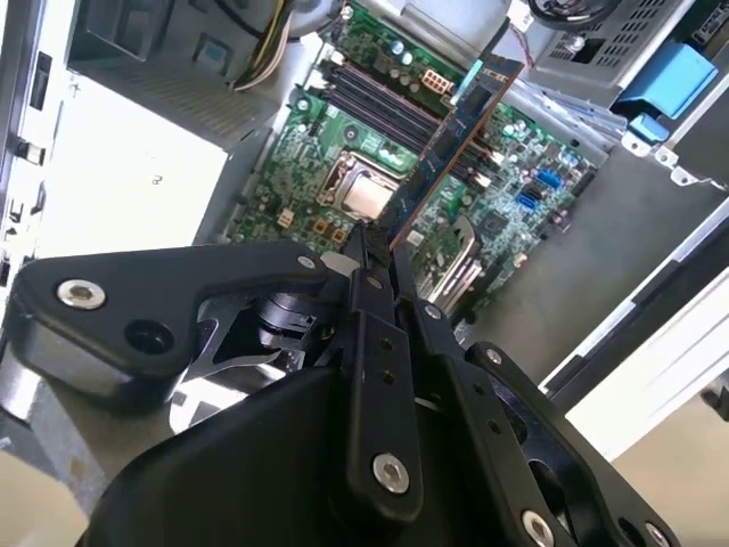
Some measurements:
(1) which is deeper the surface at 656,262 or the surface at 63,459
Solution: the surface at 656,262
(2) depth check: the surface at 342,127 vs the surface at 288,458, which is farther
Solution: the surface at 342,127
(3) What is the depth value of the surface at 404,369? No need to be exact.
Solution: 9cm
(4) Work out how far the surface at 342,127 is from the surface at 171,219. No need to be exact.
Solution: 17cm
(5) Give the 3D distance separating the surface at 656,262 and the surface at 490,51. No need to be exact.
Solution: 19cm
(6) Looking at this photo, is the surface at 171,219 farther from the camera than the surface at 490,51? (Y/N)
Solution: N
